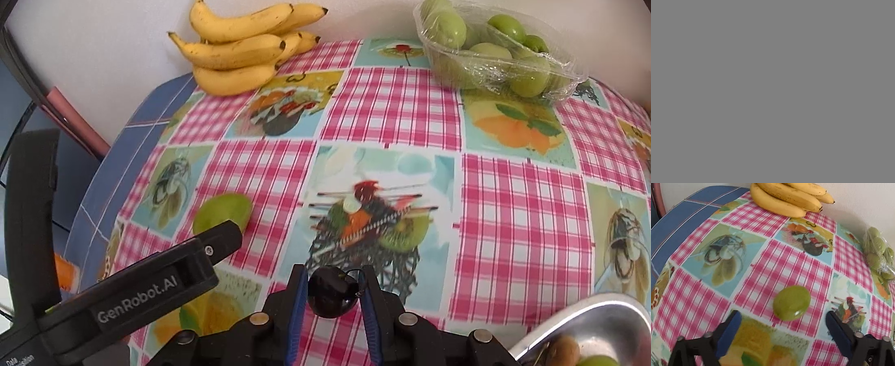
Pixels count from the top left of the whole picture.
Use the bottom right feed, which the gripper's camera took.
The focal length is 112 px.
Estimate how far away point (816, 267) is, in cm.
18.3
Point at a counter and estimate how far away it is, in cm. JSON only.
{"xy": [797, 265], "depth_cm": 17.7}
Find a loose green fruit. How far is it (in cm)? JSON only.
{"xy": [792, 303], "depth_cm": 11.8}
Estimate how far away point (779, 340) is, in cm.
12.8
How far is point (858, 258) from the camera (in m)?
0.233
